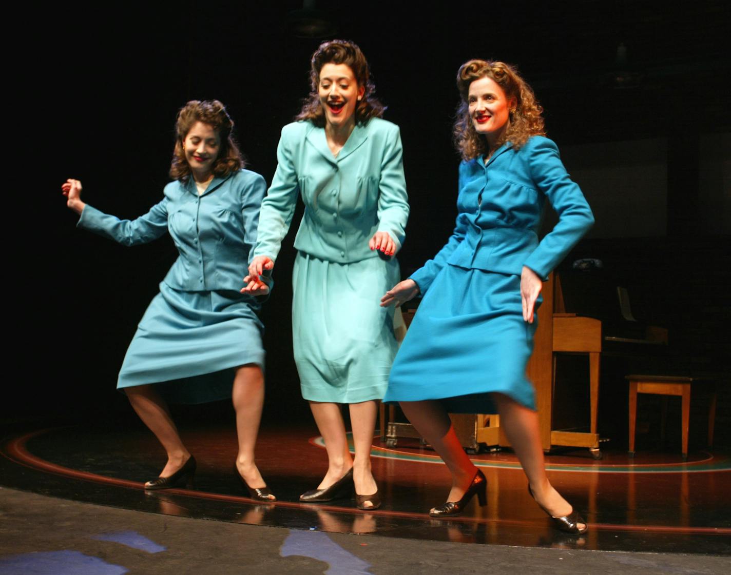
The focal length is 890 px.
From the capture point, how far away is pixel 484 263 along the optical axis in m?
2.63

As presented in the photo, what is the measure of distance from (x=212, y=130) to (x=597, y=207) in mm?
5178

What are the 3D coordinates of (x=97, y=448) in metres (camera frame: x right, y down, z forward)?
(-1.33, 0.80, 4.41)

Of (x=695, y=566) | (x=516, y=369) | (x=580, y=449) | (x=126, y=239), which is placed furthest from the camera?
(x=580, y=449)

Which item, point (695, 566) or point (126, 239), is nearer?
point (695, 566)

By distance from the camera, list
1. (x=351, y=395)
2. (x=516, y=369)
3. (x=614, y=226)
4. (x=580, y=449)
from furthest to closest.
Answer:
1. (x=614, y=226)
2. (x=580, y=449)
3. (x=351, y=395)
4. (x=516, y=369)

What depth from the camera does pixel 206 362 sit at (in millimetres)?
3023

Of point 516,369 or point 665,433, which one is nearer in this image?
point 516,369

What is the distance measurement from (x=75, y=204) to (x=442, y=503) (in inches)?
70.2

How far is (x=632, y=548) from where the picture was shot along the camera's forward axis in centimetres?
226

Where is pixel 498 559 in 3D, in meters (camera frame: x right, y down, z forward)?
(0.32, 0.65, 2.12)

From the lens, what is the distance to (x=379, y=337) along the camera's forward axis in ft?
9.66

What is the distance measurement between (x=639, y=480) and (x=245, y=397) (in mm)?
1814

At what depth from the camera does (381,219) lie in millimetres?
2934

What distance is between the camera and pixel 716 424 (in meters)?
7.08

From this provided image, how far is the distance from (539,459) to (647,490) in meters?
1.17

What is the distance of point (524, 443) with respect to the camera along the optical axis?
2.50 metres

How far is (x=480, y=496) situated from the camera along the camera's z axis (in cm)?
281

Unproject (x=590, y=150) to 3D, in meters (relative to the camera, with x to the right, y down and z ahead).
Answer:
(1.97, -1.20, 7.76)

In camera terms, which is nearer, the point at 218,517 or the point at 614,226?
the point at 218,517

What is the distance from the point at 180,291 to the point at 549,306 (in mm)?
2399

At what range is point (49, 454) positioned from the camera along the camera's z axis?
408cm

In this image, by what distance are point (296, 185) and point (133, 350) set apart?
821 millimetres
